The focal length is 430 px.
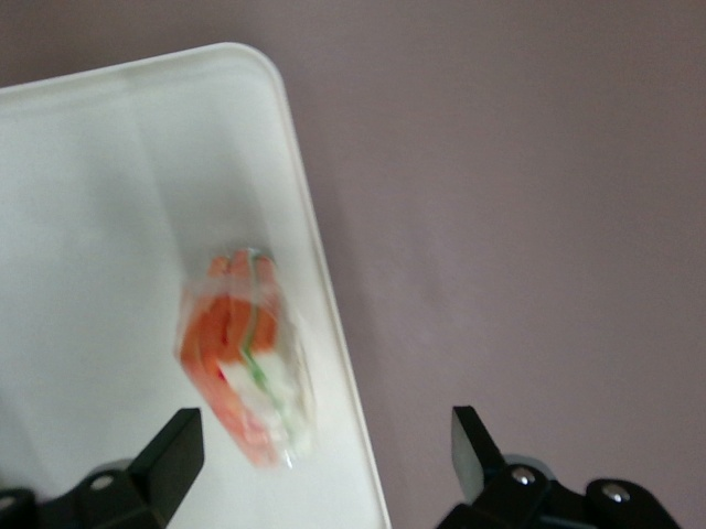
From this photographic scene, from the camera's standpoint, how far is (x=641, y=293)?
0.32m

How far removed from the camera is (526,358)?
312 mm

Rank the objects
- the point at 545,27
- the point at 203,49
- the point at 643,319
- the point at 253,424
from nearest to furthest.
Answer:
the point at 253,424
the point at 203,49
the point at 545,27
the point at 643,319

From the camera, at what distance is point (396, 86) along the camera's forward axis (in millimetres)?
290

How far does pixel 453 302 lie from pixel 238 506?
0.694ft

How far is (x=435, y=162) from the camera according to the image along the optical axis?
0.30 metres

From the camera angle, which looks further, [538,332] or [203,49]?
[538,332]

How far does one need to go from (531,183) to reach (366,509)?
0.26m

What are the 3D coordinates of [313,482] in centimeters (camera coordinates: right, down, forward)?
(-3.2, 15.6, 30.3)

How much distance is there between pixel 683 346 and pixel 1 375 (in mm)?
489

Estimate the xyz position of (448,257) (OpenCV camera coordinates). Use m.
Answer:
(0.064, -0.006, 0.302)

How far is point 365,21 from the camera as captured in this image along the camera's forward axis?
0.28 metres

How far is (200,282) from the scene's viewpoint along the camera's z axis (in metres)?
0.29

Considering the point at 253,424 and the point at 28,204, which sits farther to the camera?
the point at 28,204

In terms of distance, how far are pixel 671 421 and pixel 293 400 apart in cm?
30.0

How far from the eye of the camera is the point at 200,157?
0.28 meters

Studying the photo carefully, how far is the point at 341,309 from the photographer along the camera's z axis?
0.30 metres

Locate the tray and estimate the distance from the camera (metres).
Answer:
(99, 198), 0.278 metres
